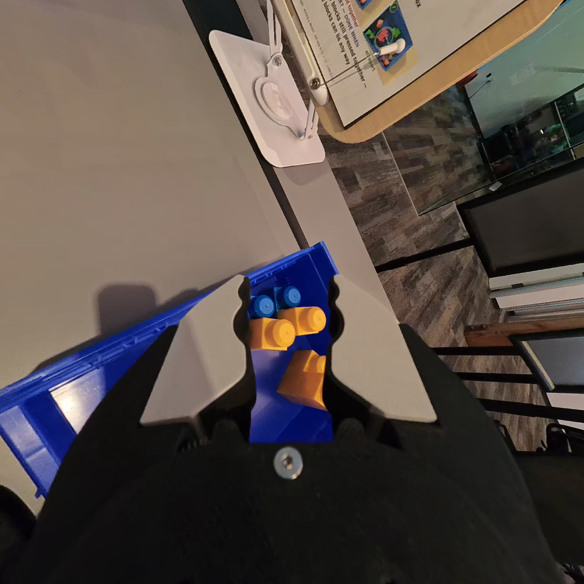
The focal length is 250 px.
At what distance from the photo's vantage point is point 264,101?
41.1 centimetres

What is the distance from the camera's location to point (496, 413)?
8.810 ft

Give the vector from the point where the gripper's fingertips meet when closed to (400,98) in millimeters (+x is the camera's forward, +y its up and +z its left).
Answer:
(120, 203, -119)

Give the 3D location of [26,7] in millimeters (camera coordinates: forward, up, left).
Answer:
(244, 283, 265)

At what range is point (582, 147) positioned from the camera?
4074 mm

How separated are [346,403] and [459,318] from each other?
3088 mm

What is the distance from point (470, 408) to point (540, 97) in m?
7.043

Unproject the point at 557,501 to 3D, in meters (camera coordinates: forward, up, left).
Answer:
(0.747, -0.639, -0.810)

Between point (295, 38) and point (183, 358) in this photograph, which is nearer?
point (183, 358)

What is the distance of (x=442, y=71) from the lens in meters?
0.245

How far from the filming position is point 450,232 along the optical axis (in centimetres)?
300.6

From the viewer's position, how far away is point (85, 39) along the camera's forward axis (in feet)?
0.890

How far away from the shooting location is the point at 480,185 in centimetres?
439.0

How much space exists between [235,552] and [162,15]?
54.3cm

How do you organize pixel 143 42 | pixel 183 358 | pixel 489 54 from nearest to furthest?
pixel 183 358
pixel 489 54
pixel 143 42

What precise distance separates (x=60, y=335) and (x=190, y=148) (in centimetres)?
26.1

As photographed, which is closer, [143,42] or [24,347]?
[24,347]

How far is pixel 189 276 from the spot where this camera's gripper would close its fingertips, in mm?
188

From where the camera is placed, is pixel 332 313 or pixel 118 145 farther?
pixel 118 145

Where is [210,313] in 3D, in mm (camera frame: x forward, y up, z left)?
(99, -9, 33)

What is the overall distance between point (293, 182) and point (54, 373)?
40.0 cm

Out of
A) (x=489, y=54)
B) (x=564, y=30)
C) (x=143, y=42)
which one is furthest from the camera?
(x=564, y=30)

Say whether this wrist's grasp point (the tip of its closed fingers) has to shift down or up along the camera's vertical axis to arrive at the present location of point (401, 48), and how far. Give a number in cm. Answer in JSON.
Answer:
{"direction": "up", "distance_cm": 24.0}

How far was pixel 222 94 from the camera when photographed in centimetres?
37.2

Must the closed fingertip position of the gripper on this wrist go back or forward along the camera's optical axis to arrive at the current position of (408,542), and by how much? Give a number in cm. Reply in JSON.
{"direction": "back", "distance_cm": 10.5}

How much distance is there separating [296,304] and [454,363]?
8.468 ft

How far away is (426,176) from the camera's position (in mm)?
2892
